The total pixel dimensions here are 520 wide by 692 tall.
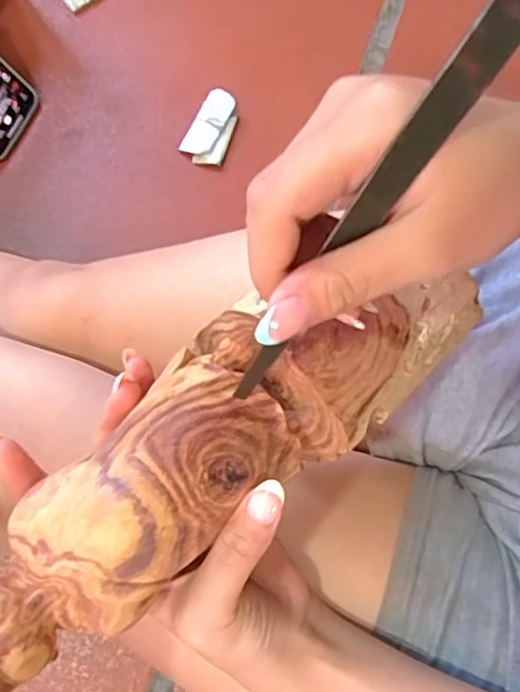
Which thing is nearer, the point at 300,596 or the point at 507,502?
the point at 300,596

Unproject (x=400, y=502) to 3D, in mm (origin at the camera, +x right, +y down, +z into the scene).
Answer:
(80, 90, 343)

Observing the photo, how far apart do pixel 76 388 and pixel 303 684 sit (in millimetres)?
192

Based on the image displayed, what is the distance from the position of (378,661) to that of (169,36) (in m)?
0.557

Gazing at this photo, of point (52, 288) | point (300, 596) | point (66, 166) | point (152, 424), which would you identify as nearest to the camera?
point (152, 424)

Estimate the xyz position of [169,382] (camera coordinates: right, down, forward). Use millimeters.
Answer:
(-38, 16, 254)

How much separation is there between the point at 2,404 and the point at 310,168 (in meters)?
0.224

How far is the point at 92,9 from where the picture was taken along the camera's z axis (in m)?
0.604

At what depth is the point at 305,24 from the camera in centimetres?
59.4

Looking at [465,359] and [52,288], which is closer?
[465,359]

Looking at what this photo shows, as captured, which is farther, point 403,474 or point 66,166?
point 66,166

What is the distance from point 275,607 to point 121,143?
0.443 meters

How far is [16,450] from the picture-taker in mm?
246

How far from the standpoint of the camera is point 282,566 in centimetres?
29.0

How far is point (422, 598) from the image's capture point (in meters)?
0.312

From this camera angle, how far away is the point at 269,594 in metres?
0.273

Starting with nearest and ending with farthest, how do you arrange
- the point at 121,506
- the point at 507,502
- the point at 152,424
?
1. the point at 121,506
2. the point at 152,424
3. the point at 507,502

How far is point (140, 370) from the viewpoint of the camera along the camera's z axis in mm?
271

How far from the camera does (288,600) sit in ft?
0.908

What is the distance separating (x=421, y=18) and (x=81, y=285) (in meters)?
0.436

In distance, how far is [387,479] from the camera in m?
0.358

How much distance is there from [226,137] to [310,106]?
0.295 ft

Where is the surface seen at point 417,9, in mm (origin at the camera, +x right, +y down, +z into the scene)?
(152, -323, 601)
